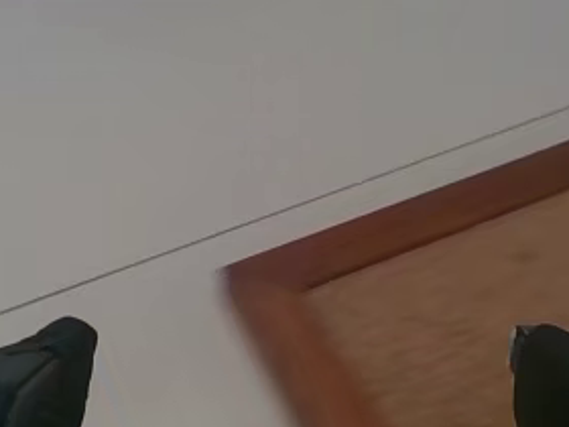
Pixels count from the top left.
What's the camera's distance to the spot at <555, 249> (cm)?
28.5 cm

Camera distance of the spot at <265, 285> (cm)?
27.8 cm

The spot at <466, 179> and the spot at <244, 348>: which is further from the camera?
the spot at <466, 179>

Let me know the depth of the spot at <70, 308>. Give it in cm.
27.7 cm

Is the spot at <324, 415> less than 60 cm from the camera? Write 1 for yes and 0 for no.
1

